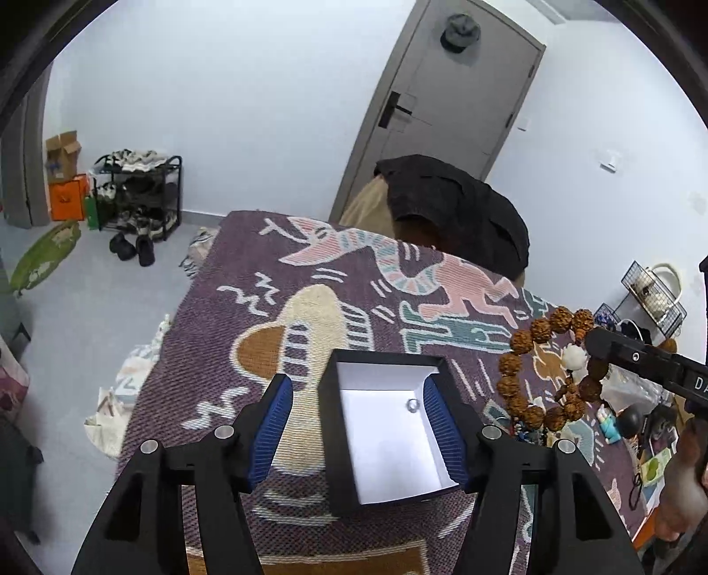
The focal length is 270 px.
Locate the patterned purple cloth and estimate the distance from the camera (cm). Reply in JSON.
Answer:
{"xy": [265, 318], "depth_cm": 27.2}

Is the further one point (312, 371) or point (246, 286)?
point (246, 286)

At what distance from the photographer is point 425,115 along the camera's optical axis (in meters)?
1.250

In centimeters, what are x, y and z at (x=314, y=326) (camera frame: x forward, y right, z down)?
(28.7, -4.4, 2.0)

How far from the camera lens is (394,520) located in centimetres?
16.3

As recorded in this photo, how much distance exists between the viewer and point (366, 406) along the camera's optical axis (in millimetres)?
234

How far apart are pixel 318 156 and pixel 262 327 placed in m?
1.449

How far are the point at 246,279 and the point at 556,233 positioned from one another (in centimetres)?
131.1

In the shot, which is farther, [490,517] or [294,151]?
[294,151]

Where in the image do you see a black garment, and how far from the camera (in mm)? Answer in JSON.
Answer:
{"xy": [451, 207], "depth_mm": 608}

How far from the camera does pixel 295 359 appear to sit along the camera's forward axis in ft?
0.820

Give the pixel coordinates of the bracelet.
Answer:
(513, 384)

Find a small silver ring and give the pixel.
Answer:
(412,404)

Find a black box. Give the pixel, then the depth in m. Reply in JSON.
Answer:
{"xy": [329, 424], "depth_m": 0.184}

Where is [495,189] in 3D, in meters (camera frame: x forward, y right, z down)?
(1.443, 0.877, -0.745)

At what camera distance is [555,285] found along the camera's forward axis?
99.0 cm

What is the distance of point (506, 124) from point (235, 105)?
1.654 m

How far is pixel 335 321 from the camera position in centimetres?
30.5

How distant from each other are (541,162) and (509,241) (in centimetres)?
94.8

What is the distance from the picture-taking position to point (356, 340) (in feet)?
0.964

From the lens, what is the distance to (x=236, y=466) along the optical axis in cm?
6.1

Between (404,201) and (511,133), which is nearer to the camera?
(404,201)
